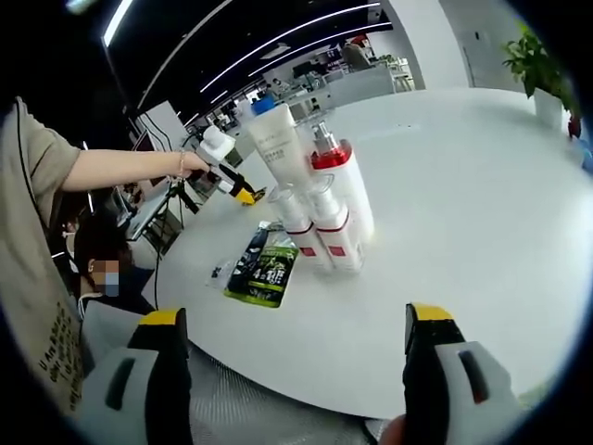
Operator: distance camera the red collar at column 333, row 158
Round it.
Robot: Its depth is about 7 inches.
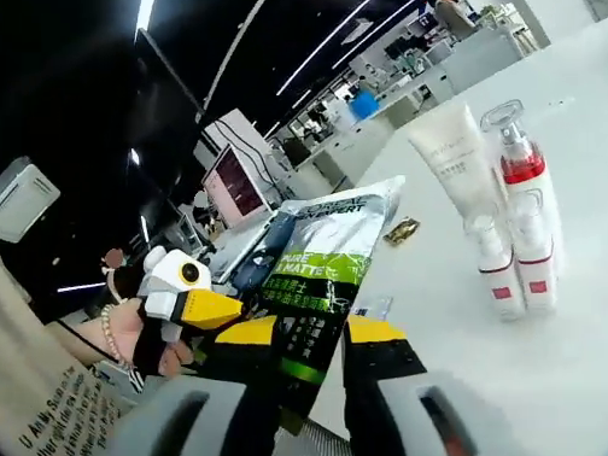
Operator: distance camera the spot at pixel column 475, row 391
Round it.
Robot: Its depth is about 6 inches.
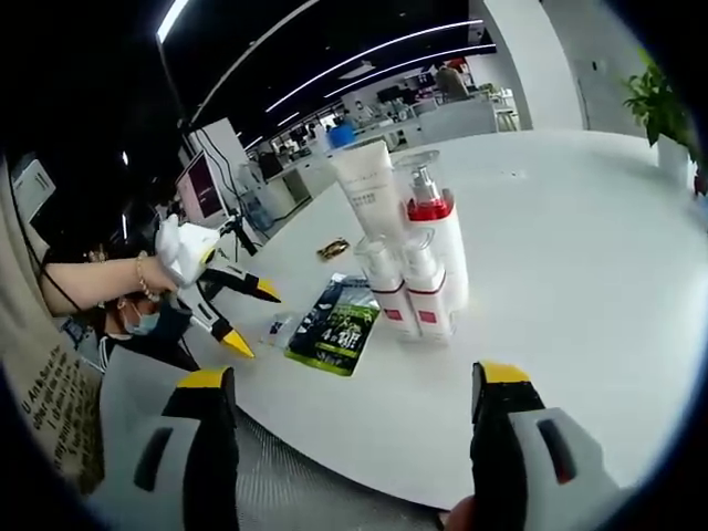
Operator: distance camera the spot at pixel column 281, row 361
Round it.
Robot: Its depth is about 11 inches.
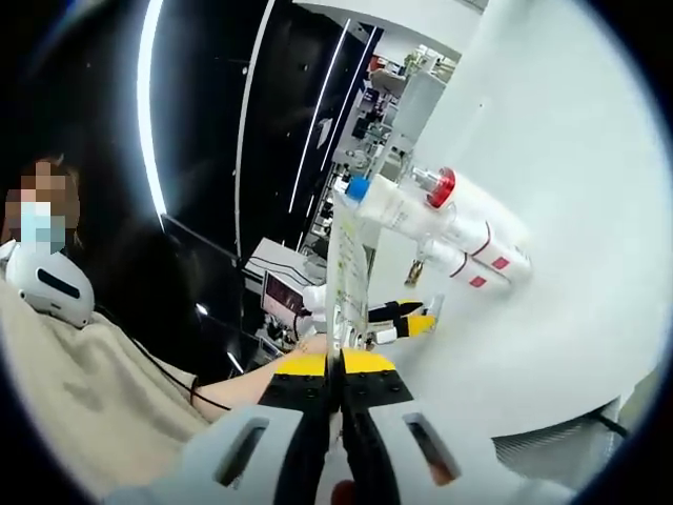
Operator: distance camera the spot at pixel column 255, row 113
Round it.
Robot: Its depth is about 96 inches.
